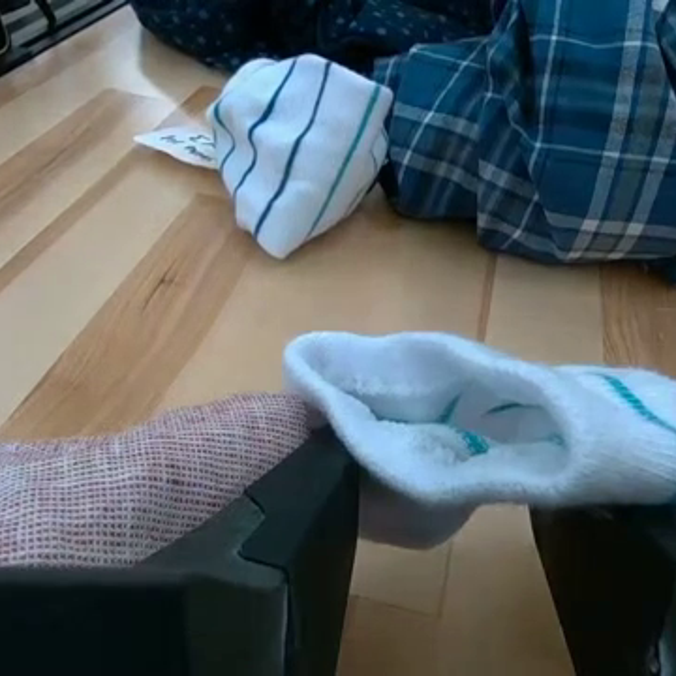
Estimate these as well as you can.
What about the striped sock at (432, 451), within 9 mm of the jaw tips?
No
